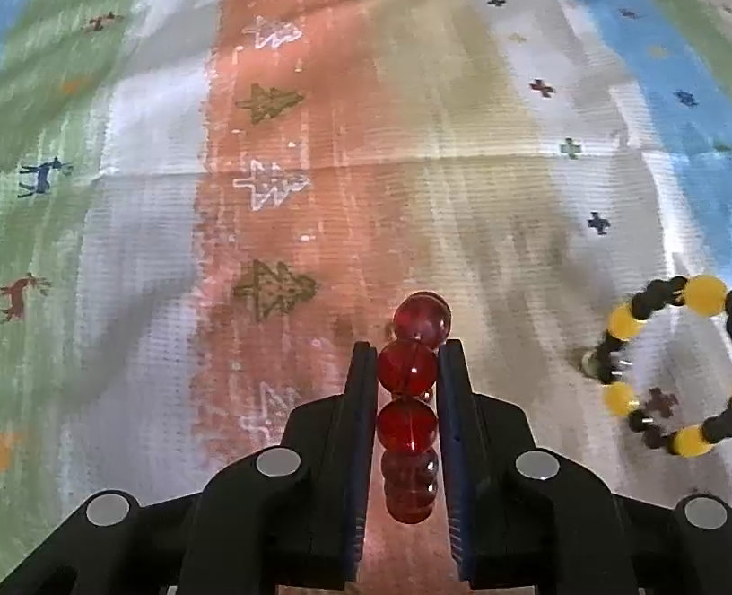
### Please report the distance between the lens and point <636, 468>.
24.1 cm

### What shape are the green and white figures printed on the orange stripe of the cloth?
Christmas trees

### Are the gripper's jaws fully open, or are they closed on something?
They are closed on a string of red beads.

### Identify whichever of point <316, 178> and the striped cloth near <37, 262> lies farther from the camera.
Point <316, 178>

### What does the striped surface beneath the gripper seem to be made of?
It seems to be made of woven fabric.

### Tell me the distance between the camera and point <640, 537>.
6.7 cm

